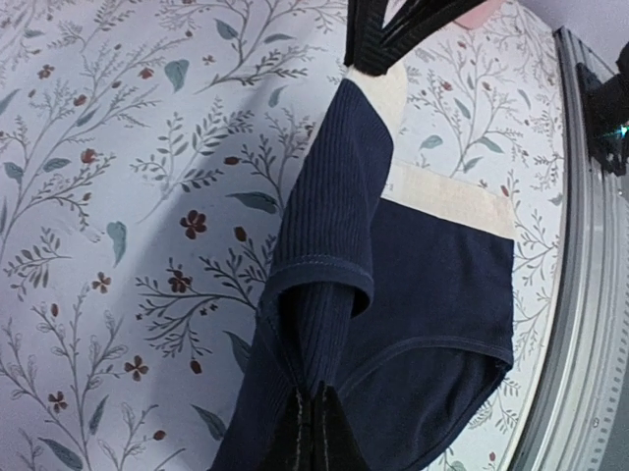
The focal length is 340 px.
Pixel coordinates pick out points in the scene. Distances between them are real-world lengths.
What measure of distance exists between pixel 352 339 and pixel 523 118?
0.283 meters

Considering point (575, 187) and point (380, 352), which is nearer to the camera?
point (380, 352)

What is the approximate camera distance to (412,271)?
20.9cm

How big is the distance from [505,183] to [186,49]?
11.30 inches

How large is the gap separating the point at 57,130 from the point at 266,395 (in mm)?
229

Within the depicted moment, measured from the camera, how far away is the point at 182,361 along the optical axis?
0.171m

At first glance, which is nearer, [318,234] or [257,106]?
[318,234]

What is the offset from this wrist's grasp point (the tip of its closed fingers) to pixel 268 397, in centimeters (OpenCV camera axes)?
(-1.6, 0.9, 1.7)

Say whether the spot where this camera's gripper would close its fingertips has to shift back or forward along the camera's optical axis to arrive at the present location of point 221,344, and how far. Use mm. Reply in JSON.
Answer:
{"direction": "forward", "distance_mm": 84}

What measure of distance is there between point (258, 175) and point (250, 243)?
0.045 metres

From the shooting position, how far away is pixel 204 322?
0.589ft

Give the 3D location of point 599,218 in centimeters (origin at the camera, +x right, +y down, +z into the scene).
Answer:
(31.9, -1.4, 27.7)

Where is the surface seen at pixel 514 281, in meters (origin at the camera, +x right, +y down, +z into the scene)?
(0.160, 0.040, 0.230)

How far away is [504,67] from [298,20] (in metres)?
0.236

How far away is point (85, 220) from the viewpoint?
7.05 inches

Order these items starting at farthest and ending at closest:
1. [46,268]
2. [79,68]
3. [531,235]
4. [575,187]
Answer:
[575,187] → [531,235] → [79,68] → [46,268]

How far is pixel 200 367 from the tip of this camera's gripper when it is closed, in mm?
104

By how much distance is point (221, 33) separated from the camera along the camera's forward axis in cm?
23.8

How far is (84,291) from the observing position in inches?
6.61

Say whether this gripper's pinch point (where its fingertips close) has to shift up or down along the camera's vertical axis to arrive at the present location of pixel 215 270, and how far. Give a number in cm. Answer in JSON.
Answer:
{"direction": "up", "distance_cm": 2.9}

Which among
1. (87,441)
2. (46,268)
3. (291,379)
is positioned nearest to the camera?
(291,379)

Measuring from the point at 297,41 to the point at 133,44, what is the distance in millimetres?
138

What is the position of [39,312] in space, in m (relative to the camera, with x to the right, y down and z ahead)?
(-0.169, 0.051, 0.157)

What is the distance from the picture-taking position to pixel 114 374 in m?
0.160

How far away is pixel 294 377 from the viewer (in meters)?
0.091

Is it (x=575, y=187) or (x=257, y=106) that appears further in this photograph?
(x=575, y=187)

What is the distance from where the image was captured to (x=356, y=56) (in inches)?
5.49
